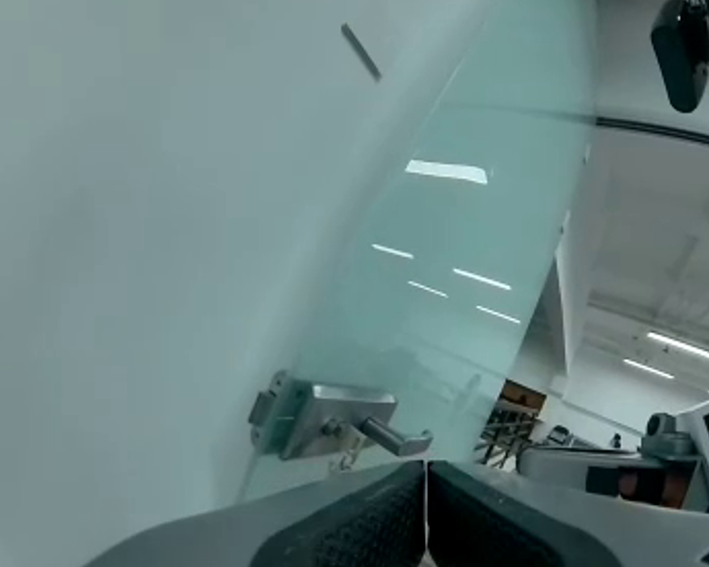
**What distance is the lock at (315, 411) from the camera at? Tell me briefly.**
I'd estimate 25.3 centimetres.

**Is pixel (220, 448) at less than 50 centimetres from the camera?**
yes

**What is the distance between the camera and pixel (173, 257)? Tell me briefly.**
Close to 28.9 centimetres.

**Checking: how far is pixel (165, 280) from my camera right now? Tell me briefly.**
Somewhere near 28.7 centimetres.

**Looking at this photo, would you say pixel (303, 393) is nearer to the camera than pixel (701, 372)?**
yes

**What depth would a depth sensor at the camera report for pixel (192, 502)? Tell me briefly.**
It's roughly 33.8 centimetres from the lens.

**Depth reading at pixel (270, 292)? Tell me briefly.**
36.8 centimetres.

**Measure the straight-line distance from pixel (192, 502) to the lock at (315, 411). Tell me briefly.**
About 26.4 centimetres apart.

